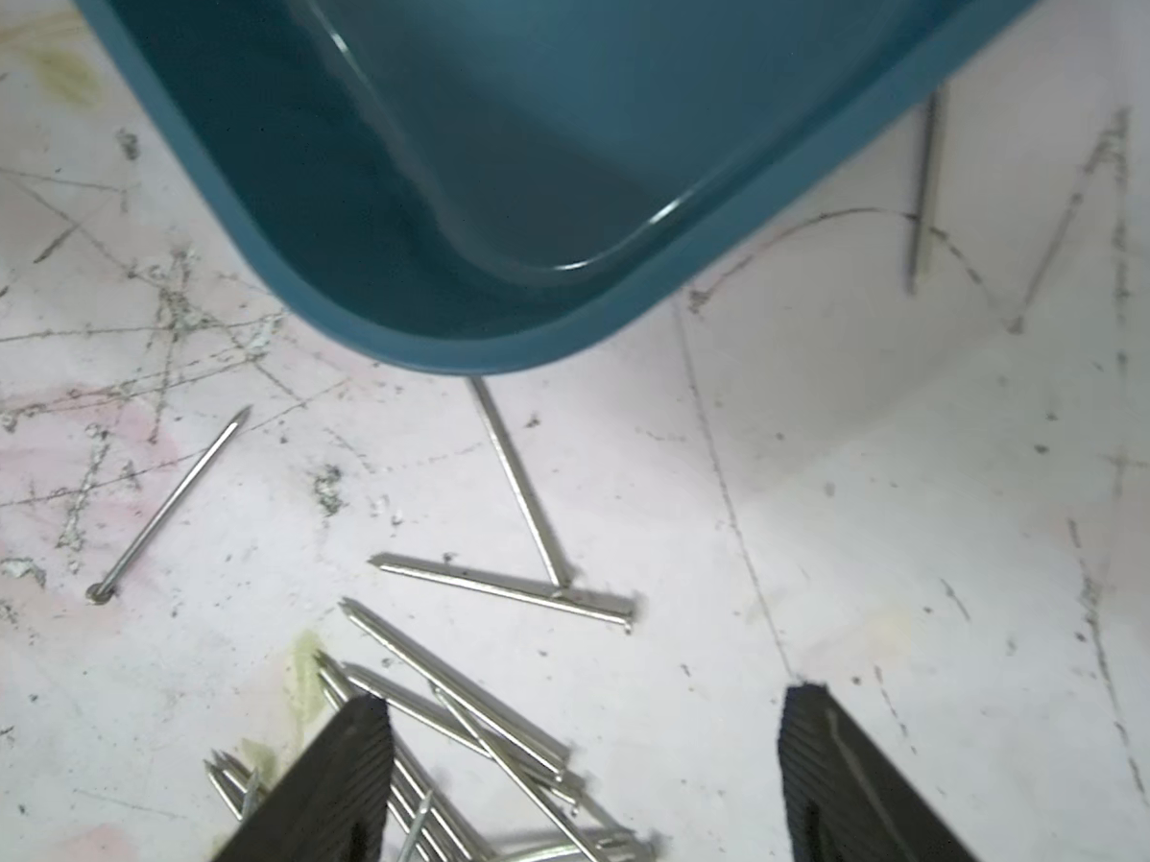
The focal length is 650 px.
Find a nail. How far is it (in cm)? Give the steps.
Location: (99, 593)
Opposite edges: (91, 603), (250, 413)
Apparent span = √((250 - 91)² + (603 - 413)²) = 248 px
Actual span ≈ 7.5 cm
Depth = focal length × actual span / apparent span = 650 × 7.5 / 248 = 19.7 cm
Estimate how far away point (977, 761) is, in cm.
15.3
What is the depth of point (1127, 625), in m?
0.15
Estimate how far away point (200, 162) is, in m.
0.11
